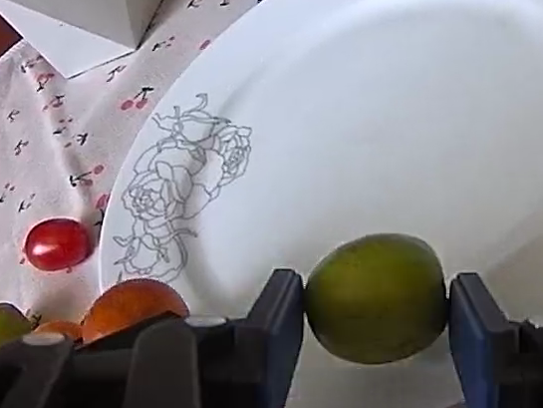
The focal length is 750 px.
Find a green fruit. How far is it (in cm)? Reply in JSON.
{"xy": [375, 299], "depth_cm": 13.7}
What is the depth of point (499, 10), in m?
0.255
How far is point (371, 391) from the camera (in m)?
0.172
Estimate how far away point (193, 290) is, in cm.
22.8
